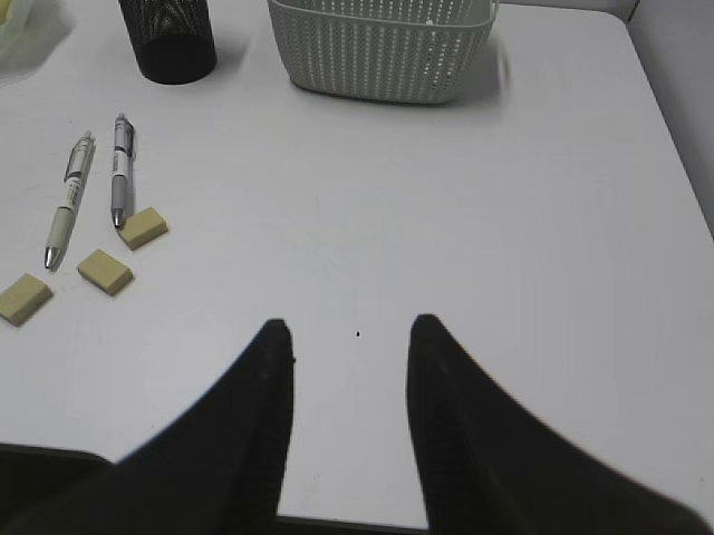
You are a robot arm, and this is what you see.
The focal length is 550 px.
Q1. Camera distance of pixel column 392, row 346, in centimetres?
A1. 36.2 centimetres

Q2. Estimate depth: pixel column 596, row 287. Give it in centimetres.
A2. 39.8 centimetres

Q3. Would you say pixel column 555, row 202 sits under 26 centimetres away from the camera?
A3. No

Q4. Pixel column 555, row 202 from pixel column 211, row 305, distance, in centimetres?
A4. 28.2 centimetres

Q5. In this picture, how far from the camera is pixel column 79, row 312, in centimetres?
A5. 36.9 centimetres

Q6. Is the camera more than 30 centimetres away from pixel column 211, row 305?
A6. Yes

